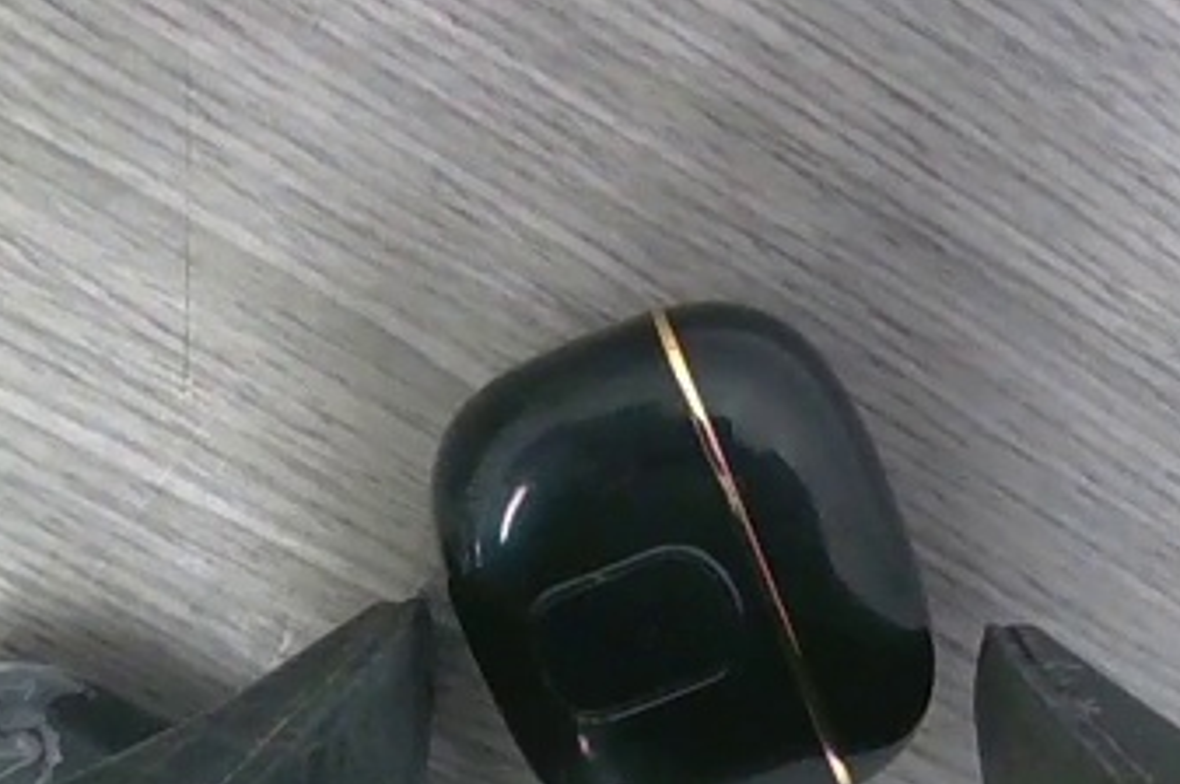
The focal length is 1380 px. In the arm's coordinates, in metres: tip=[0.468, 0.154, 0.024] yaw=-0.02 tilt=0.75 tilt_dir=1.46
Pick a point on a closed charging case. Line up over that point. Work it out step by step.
Closed charging case: at (688, 568)
Where the gripper would land: (697, 654)
Error right in the image ≈ -0.002 m
Error up in the image ≈ 0.013 m
Image right, in the arm's axes = (cos(yaw), sin(yaw)) = (cos(-0.02), sin(-0.02)) = (1.000, -0.020)
Image up, in the arm's axes = (-sin(yaw), cos(yaw)) = (0.020, 1.000)
Move = error right · image right + error up · image up = -0.002 · (1.000, -0.020) + 0.013 · (0.020, 1.000) = (-0.002, 0.013) m
Goal = tip + move = (0.468, 0.154) + (-0.002, 0.013) = (0.466, 0.167) m
Distance to move = √((-0.002)² + 0.013²) = 0.013 m
Lined up already (within 0.02 m)? 0.013 < 0.02, so yes
